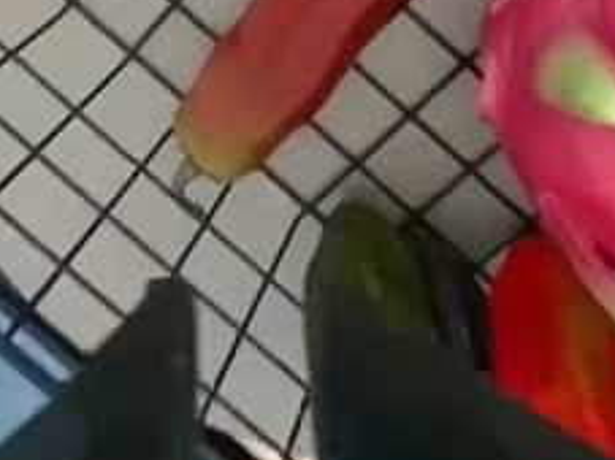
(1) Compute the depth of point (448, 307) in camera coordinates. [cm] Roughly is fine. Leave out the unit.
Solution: 28
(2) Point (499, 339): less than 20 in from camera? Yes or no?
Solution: yes
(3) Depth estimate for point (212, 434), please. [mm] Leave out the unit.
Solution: 367
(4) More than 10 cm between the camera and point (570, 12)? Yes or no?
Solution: yes
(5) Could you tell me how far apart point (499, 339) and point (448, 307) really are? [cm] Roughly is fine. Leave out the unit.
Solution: 2
